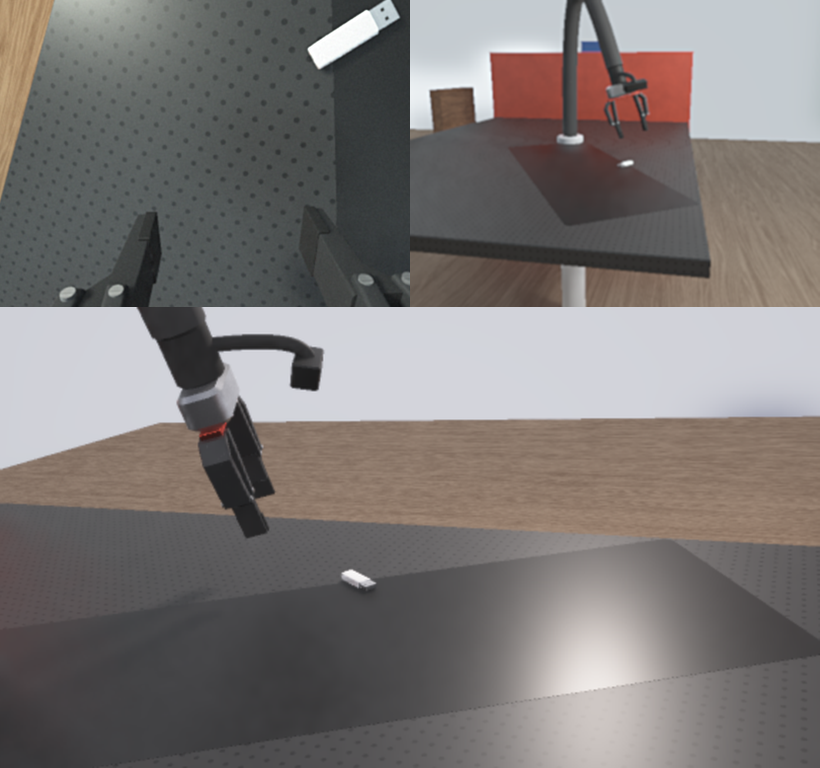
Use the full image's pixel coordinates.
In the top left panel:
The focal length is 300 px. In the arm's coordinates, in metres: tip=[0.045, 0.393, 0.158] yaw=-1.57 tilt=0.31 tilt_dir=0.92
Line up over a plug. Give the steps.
Plug: pixel (353, 34)
Going straight down, the gripper lands at: (246, 188)
Offset right in the image ≈ 0.061 m
Offset up in the image ≈ 0.096 m
Image right, in the arm's axes = (cos(yaw), sin(yaw)) = (cos(-1.57), sin(-1.57)) = (0.001, -1.000)
Image up, in the arm's axes = (-sin(yaw), cos(yaw)) = (1.000, 0.001)
Move = offset right · image right + offset up · image up = 0.061 · (0.001, -1.000) + 0.096 · (1.000, 0.001) = (0.096, -0.061) m
Target = tip + move = (0.045, 0.393) + (0.096, -0.061) = (0.141, 0.332) m
Length of the move = √(0.096² + (-0.061)²) = 0.114 m
Lined up before moving (within 0.02 m)? 0.114 ≥ 0.02, so no
